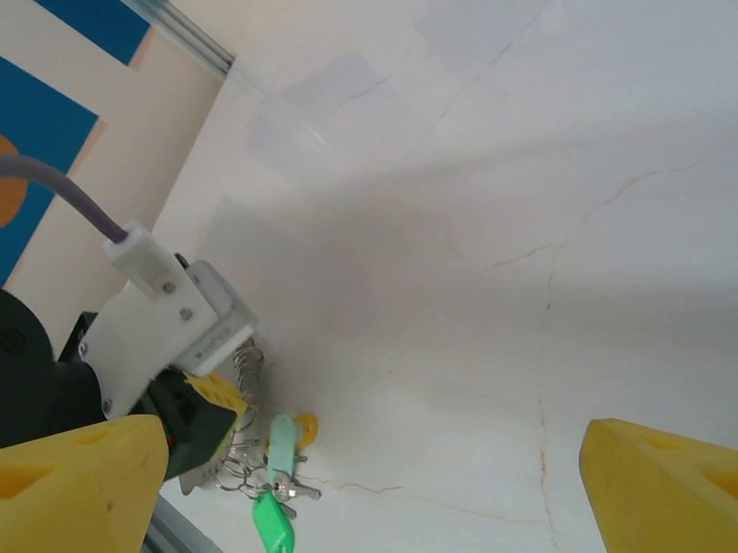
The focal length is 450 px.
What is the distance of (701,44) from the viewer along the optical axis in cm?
23.1

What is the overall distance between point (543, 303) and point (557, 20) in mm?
209

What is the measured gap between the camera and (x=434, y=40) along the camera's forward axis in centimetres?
40.2

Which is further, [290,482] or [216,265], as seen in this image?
[216,265]

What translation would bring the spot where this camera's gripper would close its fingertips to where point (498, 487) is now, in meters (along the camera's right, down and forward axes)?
(0.059, 0.063, 0.112)

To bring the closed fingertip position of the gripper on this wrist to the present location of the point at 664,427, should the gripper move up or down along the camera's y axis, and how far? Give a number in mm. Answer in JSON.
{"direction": "down", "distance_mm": 25}

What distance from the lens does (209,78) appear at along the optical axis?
902 millimetres

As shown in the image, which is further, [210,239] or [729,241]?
[210,239]

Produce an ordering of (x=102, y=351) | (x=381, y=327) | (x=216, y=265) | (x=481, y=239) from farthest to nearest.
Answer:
(x=216, y=265) > (x=381, y=327) > (x=481, y=239) > (x=102, y=351)

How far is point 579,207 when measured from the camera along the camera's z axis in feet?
0.781

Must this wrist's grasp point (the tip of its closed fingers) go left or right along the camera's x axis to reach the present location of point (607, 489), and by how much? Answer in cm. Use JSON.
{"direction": "right", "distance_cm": 4.4}

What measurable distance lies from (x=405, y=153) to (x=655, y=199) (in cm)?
19.1

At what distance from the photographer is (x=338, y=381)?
303mm

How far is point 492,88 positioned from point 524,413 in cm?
22.9

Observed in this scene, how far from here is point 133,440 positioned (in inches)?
3.21

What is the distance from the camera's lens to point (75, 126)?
0.736m

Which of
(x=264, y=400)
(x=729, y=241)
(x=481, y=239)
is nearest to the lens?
(x=729, y=241)

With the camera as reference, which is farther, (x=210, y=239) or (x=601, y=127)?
(x=210, y=239)

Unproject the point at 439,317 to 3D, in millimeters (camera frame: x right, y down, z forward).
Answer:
(43, 24, 269)

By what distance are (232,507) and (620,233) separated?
0.305 m

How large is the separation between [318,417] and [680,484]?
25.6 centimetres

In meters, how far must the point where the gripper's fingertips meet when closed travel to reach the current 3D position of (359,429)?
0.189

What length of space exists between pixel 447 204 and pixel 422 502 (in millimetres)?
182

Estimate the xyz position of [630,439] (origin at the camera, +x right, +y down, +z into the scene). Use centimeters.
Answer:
(4.6, 2.8, 7.8)

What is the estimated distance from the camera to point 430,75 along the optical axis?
0.382 m

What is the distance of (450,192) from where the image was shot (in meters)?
0.307

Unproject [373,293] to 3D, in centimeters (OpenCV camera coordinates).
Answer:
(0.4, 1.2, 31.7)
